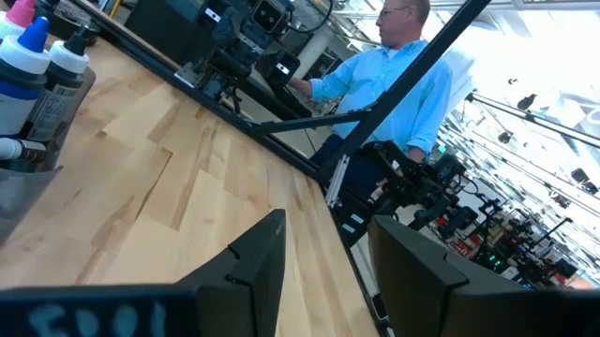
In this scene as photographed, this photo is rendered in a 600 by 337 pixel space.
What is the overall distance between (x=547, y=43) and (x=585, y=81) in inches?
21.87

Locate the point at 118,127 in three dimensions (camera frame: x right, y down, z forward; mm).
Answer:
(-202, -48, 330)

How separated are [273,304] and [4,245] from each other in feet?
0.643

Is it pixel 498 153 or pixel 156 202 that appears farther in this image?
pixel 498 153

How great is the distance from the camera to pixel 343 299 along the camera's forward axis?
37.7 cm

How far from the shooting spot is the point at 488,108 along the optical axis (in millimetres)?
3697

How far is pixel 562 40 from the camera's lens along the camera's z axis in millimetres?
3072

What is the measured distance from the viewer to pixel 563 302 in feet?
0.122

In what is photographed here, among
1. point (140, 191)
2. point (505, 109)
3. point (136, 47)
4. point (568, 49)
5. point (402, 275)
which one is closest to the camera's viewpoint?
point (402, 275)

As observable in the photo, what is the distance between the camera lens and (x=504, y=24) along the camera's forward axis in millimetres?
3392

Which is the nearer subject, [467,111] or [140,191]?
[140,191]

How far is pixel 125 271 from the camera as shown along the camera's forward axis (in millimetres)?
217

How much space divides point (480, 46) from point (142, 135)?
428.9 centimetres

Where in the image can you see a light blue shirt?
[394,79]

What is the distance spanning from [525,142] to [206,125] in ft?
13.163

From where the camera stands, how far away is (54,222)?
0.684ft

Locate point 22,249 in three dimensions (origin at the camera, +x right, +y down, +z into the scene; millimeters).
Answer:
(-172, 48, 184)

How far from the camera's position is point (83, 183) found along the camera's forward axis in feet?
0.815
